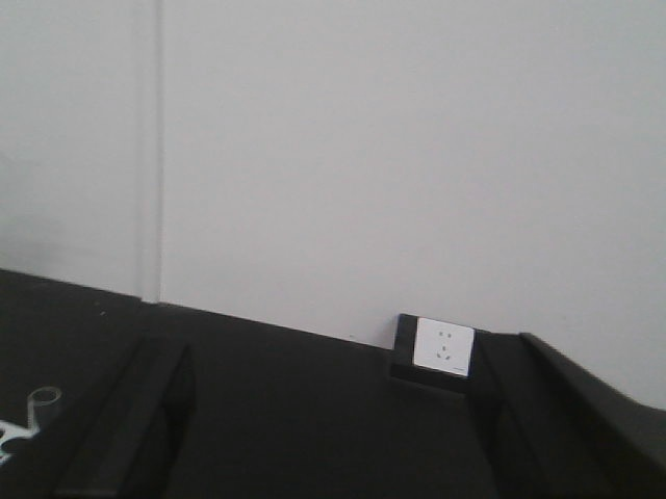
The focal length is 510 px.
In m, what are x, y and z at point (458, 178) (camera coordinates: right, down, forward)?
(0.188, -0.080, 0.765)

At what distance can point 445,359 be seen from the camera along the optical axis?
757 millimetres

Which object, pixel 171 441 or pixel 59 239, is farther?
pixel 59 239

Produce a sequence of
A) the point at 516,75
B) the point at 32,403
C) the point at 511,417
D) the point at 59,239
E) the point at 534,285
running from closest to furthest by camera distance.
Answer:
the point at 511,417 < the point at 32,403 < the point at 516,75 < the point at 534,285 < the point at 59,239

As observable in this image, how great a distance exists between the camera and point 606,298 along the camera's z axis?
76.3 cm

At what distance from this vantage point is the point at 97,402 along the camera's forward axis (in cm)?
9.1

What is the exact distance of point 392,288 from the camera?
2.708ft

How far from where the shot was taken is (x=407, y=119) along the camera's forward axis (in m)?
0.760

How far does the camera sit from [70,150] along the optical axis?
876 mm

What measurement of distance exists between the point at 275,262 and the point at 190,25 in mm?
392

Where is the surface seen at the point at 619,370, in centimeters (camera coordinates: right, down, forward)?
(43.5, 21.0, 78.3)

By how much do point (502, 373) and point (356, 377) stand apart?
67.6 centimetres

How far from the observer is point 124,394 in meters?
0.094

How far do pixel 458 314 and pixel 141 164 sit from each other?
0.573 metres

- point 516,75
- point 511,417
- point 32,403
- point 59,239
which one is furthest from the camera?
point 59,239

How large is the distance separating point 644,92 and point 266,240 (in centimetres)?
58.5

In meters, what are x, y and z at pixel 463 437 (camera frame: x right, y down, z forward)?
(0.164, 0.258, 0.647)

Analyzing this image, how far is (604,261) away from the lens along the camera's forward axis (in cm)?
75.2

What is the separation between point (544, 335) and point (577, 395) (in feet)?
2.549

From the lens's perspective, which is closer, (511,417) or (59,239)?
(511,417)

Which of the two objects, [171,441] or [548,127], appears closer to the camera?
[171,441]

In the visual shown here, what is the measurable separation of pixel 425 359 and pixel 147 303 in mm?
486

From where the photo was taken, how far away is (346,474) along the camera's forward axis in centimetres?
55.2
